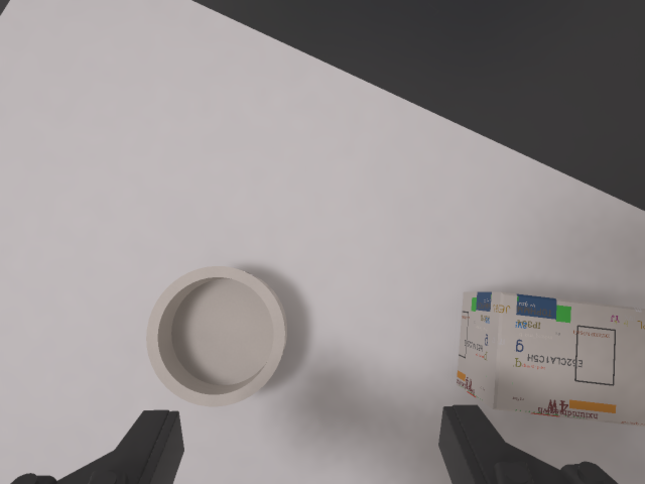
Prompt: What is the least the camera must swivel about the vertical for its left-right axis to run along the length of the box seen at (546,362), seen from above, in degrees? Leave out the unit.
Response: 7

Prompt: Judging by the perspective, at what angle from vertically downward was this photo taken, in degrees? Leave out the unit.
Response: 7

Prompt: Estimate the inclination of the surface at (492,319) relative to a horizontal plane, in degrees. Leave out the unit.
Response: 90

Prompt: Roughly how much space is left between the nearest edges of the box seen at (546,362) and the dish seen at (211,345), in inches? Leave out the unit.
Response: 2.9

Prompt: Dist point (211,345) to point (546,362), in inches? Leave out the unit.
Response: 5.0

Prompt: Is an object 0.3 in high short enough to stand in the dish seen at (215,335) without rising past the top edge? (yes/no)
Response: Yes

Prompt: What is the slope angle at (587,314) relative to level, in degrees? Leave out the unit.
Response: 0

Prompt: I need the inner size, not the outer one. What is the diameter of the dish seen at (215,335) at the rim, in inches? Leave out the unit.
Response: 1.7

